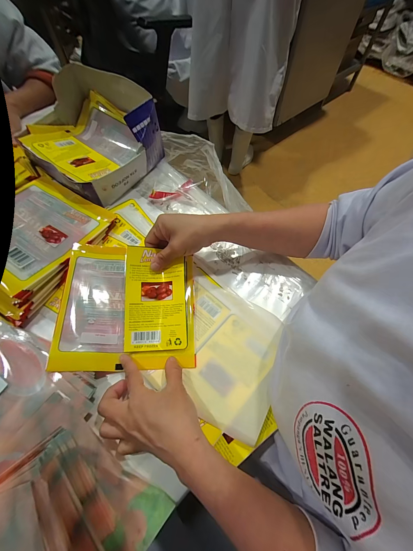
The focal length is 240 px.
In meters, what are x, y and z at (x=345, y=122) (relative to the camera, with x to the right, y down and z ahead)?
(1.022, -1.128, 1.795)

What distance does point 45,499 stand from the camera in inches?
7.85

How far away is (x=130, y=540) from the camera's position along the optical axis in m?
0.241

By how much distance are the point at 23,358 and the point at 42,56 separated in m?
0.690

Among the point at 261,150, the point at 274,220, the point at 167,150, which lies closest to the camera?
the point at 274,220

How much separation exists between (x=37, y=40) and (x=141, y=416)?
32.68 inches

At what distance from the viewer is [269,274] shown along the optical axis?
38.3cm

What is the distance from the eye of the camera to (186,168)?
678mm

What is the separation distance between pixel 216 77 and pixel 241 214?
2.901ft

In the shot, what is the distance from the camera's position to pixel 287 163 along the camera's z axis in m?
1.534

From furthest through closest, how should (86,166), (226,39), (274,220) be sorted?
1. (226,39)
2. (86,166)
3. (274,220)

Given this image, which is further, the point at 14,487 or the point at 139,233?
the point at 139,233

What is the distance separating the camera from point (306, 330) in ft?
0.768

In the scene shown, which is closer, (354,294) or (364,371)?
(364,371)

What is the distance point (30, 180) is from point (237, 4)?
2.773 ft

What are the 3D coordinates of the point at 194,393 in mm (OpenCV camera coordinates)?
(-14, 142, 294)

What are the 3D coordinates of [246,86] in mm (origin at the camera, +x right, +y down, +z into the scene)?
(152, -715, 925)

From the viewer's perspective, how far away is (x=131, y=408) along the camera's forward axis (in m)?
0.244

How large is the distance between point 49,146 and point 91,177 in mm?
112

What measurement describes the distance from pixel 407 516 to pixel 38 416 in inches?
12.36

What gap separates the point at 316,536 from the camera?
0.209 meters

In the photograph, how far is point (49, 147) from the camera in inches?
17.30
